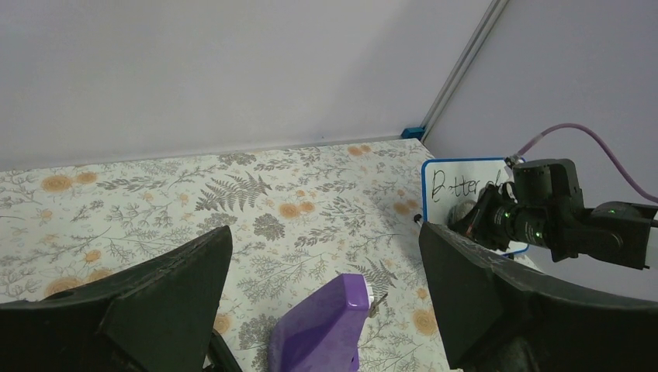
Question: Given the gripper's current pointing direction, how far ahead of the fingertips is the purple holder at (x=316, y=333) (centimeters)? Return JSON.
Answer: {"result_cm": 3.0}

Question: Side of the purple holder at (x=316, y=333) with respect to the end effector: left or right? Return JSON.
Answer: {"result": "left"}

